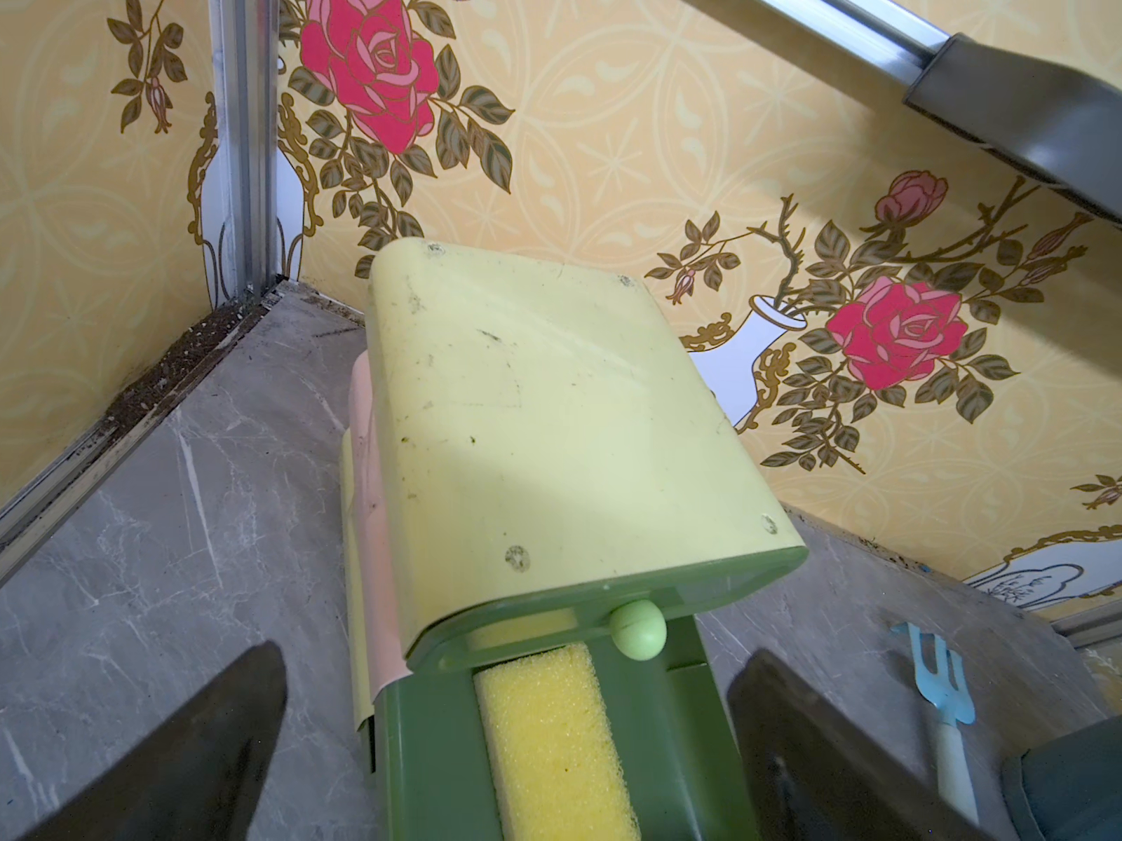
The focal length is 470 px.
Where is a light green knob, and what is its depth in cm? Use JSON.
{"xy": [638, 628], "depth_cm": 19.7}
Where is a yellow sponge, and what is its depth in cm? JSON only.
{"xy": [545, 716], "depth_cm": 25.5}
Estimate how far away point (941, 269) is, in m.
0.425
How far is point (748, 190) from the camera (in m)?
0.415
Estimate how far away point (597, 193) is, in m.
0.440
